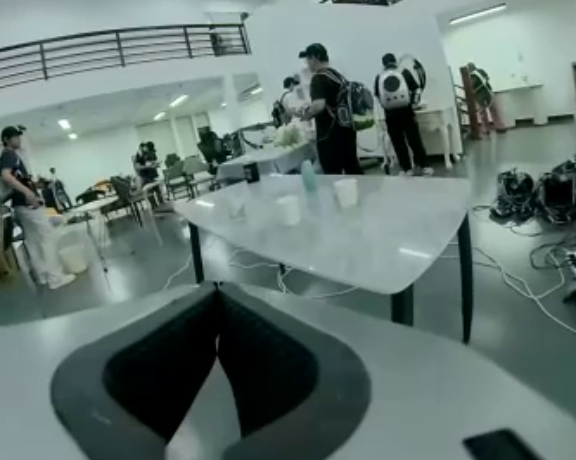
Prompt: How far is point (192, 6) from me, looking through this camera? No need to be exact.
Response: 4.2 m

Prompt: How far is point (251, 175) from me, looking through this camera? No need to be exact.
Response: 1.5 m

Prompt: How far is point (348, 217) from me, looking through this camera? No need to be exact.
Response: 0.8 m

